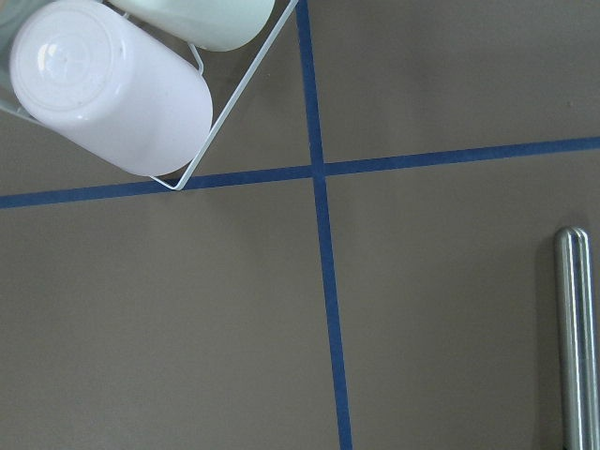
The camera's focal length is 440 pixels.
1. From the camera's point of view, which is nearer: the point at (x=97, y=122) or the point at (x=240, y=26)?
point at (x=97, y=122)
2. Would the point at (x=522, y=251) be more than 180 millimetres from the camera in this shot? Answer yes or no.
yes
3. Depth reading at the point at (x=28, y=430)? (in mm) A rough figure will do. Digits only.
347
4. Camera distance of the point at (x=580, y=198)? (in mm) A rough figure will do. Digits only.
350
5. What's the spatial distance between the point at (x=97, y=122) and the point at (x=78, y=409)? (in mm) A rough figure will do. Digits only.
263
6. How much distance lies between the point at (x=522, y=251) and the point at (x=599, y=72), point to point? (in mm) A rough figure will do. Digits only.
157
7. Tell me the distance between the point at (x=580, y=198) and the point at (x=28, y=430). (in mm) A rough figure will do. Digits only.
481
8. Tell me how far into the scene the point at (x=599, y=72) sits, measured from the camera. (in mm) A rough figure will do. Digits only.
348
